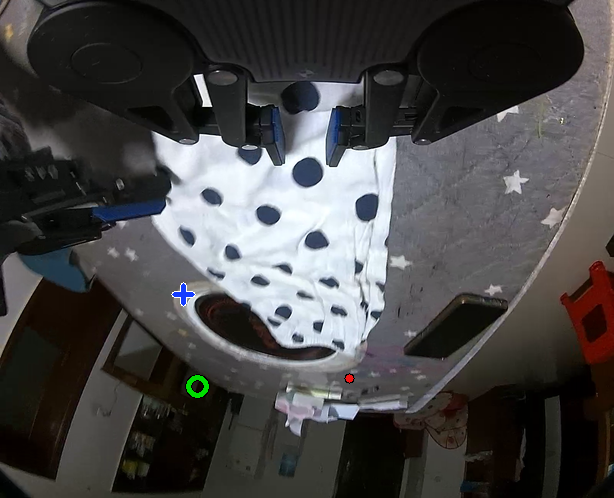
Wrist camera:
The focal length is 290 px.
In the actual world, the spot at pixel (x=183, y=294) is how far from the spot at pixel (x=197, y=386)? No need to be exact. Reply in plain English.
The straight-line distance between the spot at pixel (x=183, y=294) and the spot at pixel (x=197, y=386) is 4.24 meters.

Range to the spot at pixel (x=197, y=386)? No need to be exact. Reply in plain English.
From the viewpoint of this photo, the spot at pixel (x=197, y=386) is 3.64 meters away.

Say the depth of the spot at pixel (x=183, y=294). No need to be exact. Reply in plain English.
The spot at pixel (x=183, y=294) is at a depth of 0.39 meters.

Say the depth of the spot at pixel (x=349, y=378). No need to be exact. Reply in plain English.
The range from the camera to the spot at pixel (x=349, y=378) is 0.53 meters.

